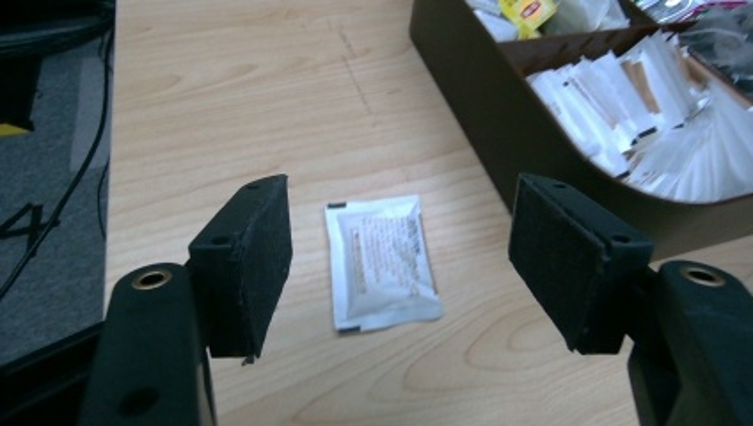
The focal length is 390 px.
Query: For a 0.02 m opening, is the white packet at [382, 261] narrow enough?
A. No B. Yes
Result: A
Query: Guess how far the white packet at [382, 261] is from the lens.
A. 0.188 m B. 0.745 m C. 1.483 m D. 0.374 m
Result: A
